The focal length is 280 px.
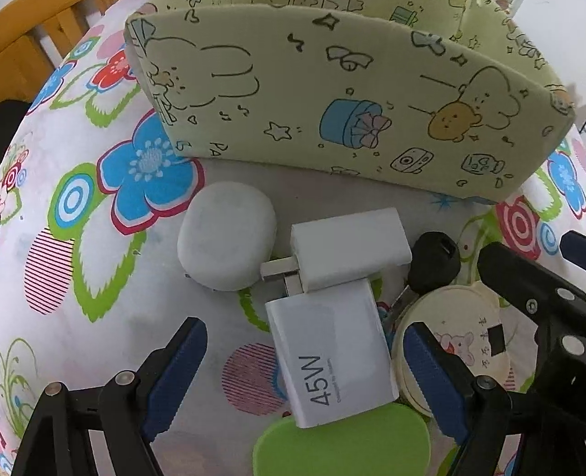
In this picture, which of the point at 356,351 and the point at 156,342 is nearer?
the point at 356,351

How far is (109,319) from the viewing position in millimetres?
127

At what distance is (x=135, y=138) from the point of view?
165 mm

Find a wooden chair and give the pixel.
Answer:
(37, 52)

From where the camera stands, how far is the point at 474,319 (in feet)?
0.415

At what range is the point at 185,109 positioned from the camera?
0.375 ft

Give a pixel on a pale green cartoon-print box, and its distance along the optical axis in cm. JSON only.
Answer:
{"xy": [346, 119], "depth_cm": 10.9}

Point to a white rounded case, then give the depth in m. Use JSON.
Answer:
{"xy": [227, 241], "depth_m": 0.126}

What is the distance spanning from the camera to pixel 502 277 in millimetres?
85

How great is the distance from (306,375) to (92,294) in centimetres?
12.9

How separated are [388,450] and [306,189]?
5.85 inches

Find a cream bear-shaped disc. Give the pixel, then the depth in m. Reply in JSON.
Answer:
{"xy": [468, 337], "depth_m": 0.123}

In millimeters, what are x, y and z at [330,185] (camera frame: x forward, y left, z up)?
(156, -21, 30)

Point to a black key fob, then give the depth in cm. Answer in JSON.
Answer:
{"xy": [431, 259], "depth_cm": 14.3}

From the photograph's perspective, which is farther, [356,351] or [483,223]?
[483,223]

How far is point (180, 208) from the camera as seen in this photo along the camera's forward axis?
0.149 meters

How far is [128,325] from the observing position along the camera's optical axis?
12.7cm

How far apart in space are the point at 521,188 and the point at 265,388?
0.761 ft

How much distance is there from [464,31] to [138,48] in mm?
227

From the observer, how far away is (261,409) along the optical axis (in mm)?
118

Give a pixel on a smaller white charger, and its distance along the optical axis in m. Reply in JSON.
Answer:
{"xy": [350, 255], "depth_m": 0.107}

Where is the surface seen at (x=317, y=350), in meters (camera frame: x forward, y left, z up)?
(0.105, -0.009, -0.045)

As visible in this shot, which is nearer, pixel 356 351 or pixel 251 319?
pixel 356 351
